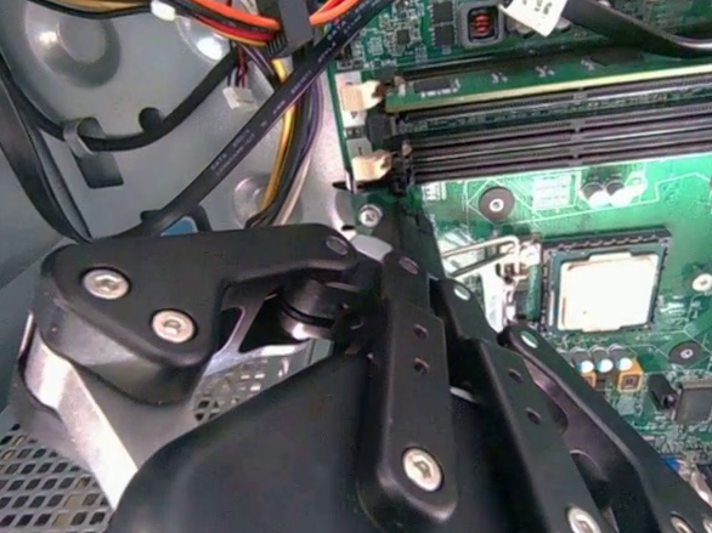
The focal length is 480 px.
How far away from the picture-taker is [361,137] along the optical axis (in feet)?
0.508

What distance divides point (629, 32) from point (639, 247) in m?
0.080

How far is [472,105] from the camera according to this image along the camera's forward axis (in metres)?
0.142

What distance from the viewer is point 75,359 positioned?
69 millimetres

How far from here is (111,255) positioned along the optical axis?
0.253 ft

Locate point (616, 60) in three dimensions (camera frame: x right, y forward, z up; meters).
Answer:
(0.064, 0.116, 0.051)

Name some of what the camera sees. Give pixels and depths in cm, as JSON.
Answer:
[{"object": "green circuit board", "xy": [549, 196], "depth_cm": 16.2}, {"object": "cpu", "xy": [604, 290], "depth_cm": 17.1}]

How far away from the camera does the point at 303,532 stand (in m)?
0.057

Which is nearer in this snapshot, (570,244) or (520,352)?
(520,352)

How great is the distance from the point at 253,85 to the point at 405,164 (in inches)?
2.21

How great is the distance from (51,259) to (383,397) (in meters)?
0.053

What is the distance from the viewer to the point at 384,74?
0.142 metres

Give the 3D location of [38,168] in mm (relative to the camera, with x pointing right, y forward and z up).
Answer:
(-70, 107, 22)

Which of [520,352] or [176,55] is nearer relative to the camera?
[520,352]

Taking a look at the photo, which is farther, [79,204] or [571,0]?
[79,204]

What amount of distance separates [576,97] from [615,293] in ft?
0.241

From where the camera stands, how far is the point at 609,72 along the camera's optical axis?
0.110 meters

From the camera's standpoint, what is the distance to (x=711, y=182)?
0.504 feet
